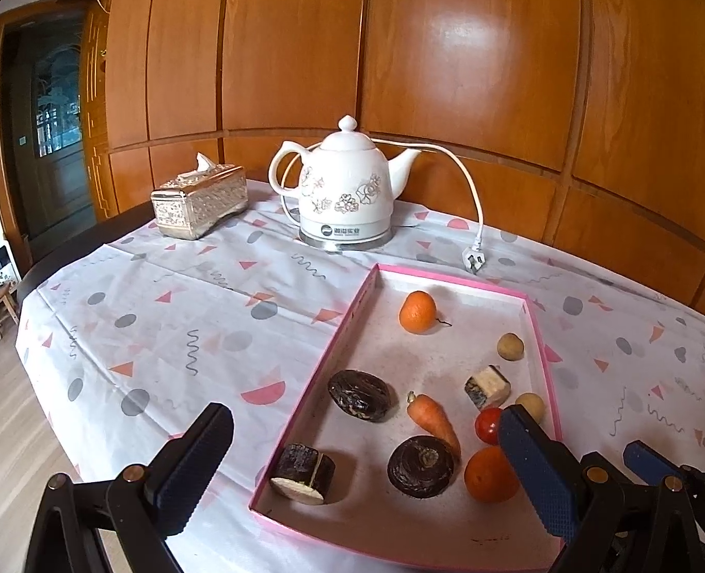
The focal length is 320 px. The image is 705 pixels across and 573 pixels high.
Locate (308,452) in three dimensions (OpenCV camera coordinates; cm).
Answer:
(-2.6, 9.5, 16.4)

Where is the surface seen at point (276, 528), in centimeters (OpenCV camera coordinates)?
(-4.5, 13.5, 13.7)

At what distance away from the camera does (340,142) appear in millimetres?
431

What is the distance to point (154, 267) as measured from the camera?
1.408 feet

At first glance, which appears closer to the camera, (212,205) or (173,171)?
(212,205)

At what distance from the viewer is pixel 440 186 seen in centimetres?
54.1

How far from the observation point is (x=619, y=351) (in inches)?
11.82

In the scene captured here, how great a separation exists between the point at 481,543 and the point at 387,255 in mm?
364

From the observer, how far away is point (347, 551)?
4.64 inches

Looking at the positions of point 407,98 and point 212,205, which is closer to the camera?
point 407,98

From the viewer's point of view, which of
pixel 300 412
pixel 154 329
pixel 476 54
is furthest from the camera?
pixel 476 54

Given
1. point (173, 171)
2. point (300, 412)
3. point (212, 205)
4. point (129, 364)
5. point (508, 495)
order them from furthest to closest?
1. point (173, 171)
2. point (212, 205)
3. point (129, 364)
4. point (300, 412)
5. point (508, 495)

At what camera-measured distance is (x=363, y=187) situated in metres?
0.430

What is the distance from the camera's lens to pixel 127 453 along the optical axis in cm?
17.7

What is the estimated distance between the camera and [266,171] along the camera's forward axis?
69.3cm

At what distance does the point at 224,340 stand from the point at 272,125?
52.9cm

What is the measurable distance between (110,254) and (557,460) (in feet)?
2.189

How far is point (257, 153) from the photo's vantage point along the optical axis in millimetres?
679

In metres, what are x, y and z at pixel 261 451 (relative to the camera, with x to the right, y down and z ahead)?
(-0.066, 0.116, 0.197)

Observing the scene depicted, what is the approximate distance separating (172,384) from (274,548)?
0.557 feet

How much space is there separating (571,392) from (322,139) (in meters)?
0.606

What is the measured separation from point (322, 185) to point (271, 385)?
290mm
